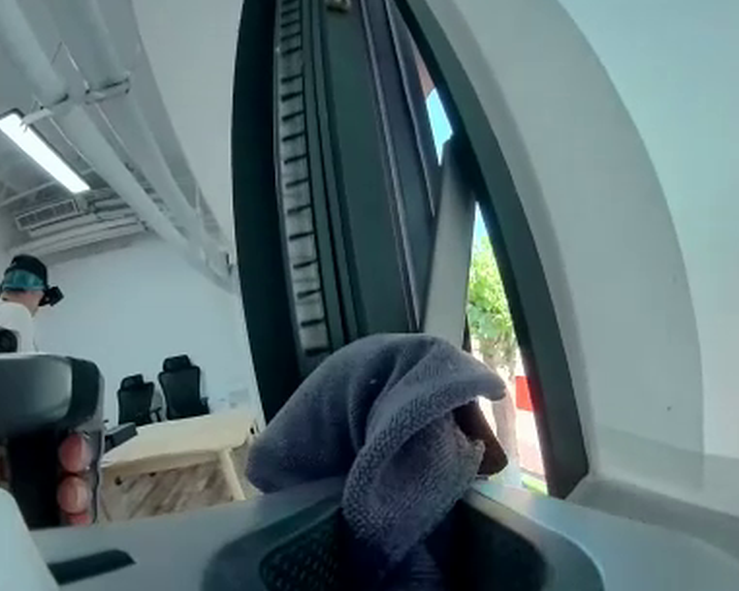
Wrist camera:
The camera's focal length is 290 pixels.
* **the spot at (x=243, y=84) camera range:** 18.6 cm
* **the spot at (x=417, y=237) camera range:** 20.9 cm
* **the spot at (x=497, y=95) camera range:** 19.0 cm
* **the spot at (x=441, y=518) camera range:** 7.4 cm
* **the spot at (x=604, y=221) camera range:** 14.9 cm
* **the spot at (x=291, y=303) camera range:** 15.4 cm
